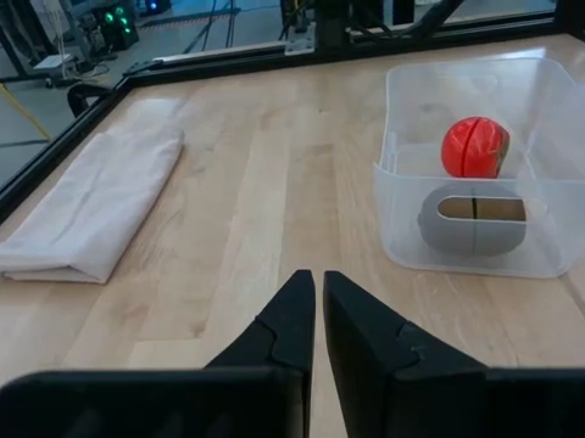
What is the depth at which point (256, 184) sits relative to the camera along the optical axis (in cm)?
39.4

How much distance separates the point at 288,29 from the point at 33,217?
0.61m

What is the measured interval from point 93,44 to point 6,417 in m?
4.52

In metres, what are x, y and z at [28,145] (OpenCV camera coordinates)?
(-1.816, -0.507, 2.664)

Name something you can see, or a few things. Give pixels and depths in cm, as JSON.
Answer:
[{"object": "kiwi", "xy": [472, 219], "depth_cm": 23.7}, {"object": "tomato", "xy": [474, 147], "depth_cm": 31.4}]

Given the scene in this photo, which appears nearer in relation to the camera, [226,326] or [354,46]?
[226,326]

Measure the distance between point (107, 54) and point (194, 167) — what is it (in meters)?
4.33

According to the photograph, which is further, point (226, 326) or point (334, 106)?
point (334, 106)

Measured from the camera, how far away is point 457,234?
0.814 feet

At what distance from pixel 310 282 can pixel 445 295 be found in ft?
0.63

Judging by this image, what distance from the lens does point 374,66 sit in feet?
2.00

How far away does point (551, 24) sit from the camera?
614mm

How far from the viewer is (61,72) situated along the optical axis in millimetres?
3472

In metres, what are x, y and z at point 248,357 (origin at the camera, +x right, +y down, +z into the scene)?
(-0.007, 0.022, 0.061)

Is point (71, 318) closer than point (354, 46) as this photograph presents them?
Yes

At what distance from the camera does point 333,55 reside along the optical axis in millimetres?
649

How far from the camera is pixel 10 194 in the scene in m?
0.43

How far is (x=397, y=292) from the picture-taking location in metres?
0.27
